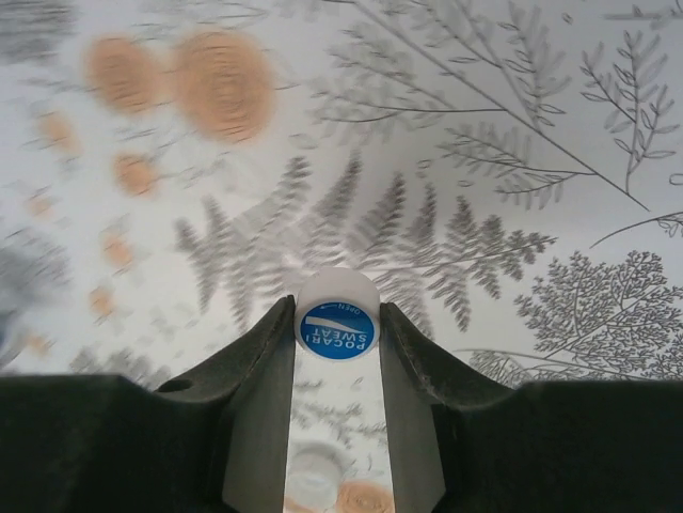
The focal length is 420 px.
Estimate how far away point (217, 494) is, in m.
0.064
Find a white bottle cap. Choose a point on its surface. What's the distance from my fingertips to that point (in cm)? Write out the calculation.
Where the fingertips would meet: at (338, 309), depth ≈ 14.9 cm
White bottle cap: at (337, 301), depth ≈ 13.2 cm
Ahead = object depth - fingertip depth = 13.2 - 14.9 = -1.7 cm
Right of the fingertips ≈ 0.0 cm
Down from the fingertips ≈ -0.4 cm
Straight-line distance = sqrt(ahead^2 + right^2 + down^2) = sqrt((-1.7)^2 + 0.0^2 + (-0.4)^2) = 1.7 cm
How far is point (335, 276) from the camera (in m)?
0.142
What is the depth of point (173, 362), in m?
0.226
